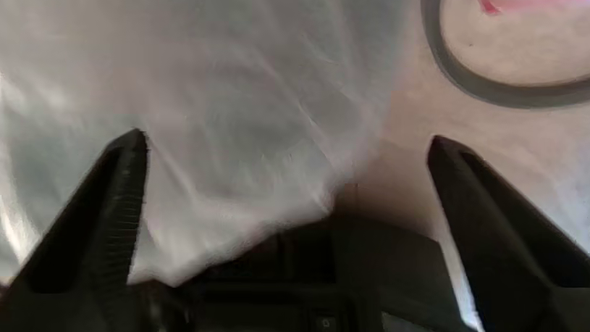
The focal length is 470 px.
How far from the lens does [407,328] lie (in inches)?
18.14

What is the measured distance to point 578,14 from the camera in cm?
39.8

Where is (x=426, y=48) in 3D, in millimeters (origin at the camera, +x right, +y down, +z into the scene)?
(111, -100, 408)

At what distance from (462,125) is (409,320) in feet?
0.67

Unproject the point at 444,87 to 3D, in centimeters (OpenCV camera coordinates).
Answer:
(13.9, -7.3, 45.0)

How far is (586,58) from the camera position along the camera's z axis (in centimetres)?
44.2

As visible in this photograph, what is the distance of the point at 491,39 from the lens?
41.1cm

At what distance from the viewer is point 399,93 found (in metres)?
0.45

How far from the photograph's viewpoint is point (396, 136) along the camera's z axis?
1.650 ft

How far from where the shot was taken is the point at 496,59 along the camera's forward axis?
43.2 cm

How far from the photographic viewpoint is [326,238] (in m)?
0.56

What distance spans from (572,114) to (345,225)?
0.892 ft
